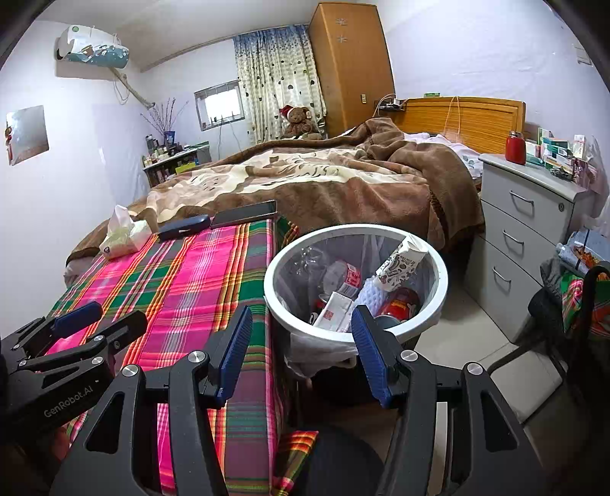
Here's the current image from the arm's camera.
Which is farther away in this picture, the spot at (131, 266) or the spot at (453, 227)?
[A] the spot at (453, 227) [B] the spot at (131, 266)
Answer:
A
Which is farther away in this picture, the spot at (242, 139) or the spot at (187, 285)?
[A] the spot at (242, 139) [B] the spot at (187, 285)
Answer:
A
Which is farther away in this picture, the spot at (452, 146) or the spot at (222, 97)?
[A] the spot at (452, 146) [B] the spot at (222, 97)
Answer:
B
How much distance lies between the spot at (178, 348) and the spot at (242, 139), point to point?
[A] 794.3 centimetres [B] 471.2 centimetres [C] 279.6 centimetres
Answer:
C
